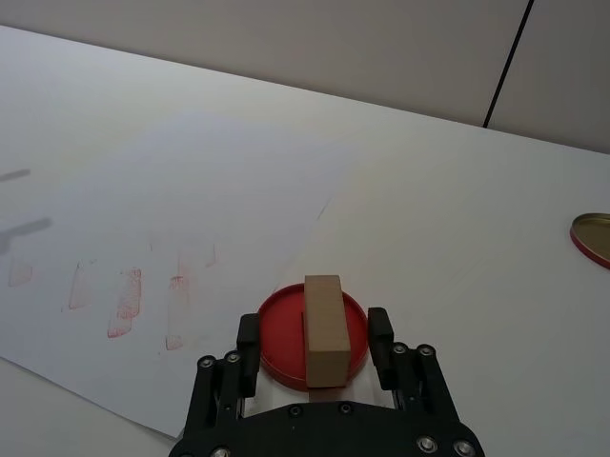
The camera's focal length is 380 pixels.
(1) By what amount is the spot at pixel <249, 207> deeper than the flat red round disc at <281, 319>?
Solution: 10.1 centimetres
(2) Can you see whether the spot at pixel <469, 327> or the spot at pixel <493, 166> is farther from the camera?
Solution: The spot at pixel <493, 166>
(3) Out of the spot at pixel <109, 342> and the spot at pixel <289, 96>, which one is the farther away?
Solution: The spot at pixel <289, 96>
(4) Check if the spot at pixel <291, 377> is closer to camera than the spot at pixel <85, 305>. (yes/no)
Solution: Yes
